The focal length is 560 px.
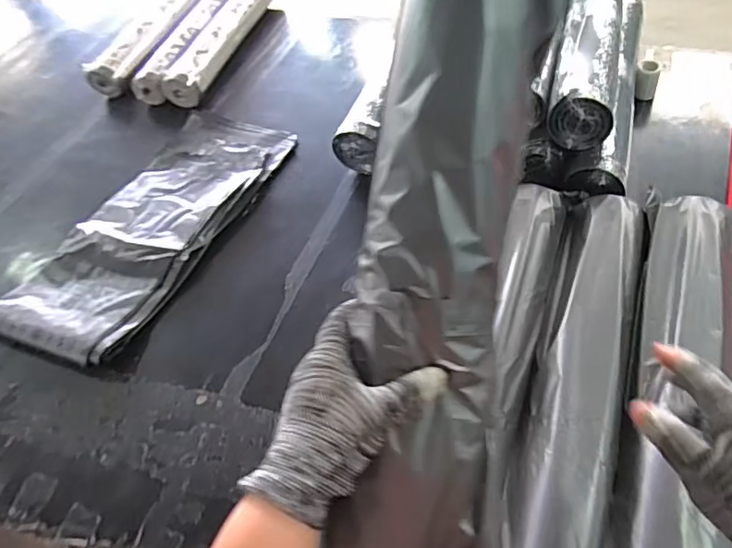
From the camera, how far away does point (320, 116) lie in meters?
1.076

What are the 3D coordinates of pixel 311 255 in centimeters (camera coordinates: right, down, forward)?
(-7.8, -3.0, 89.7)

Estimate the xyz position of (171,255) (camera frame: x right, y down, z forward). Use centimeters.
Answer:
(-29.1, -3.0, 91.8)

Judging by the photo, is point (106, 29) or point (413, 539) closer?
point (413, 539)

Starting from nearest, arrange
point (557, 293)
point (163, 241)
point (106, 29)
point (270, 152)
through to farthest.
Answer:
point (557, 293)
point (163, 241)
point (270, 152)
point (106, 29)

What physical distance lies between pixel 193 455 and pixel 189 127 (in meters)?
0.629

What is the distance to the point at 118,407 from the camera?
808 millimetres

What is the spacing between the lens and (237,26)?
1236 millimetres

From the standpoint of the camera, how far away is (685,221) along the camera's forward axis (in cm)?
70.0

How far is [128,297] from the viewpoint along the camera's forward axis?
2.987 feet

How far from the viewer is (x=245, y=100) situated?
114.6cm

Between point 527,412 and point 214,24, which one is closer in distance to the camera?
point 527,412

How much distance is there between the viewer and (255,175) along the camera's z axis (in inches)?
40.10

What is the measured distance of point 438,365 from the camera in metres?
0.393

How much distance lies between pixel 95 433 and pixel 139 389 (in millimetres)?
71

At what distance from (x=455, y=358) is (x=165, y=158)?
0.834 meters

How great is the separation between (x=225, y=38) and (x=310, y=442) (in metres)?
1.071

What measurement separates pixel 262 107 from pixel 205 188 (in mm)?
219

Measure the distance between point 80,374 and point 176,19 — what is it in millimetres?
800

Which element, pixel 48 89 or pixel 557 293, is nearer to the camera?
pixel 557 293

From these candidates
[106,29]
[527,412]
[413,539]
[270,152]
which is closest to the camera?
[413,539]

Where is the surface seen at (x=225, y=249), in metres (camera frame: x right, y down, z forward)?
(-0.218, -0.041, 0.949)

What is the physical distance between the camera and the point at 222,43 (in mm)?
1204
